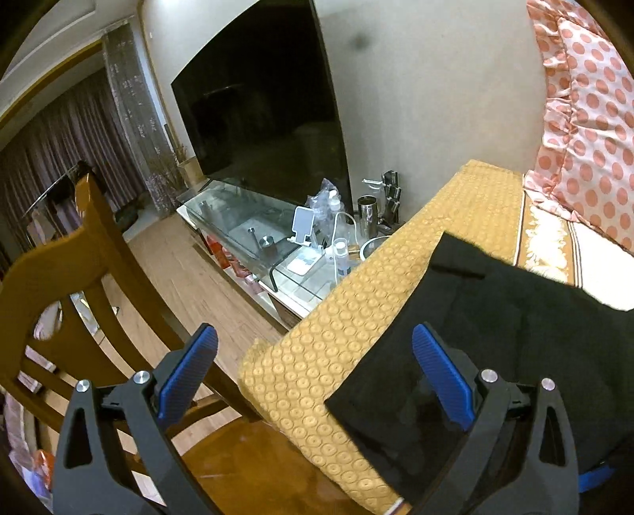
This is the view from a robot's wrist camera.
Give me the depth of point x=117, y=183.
Approximately 96.7 inches.
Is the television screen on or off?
The television screen is off.
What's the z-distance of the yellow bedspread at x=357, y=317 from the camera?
Approximately 8.7 inches.
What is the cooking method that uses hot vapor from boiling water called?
Steaming
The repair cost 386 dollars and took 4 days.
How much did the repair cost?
386 dollars
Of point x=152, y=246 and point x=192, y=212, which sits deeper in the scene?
Point x=152, y=246.
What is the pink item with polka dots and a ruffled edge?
It is a pillow.
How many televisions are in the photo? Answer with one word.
One
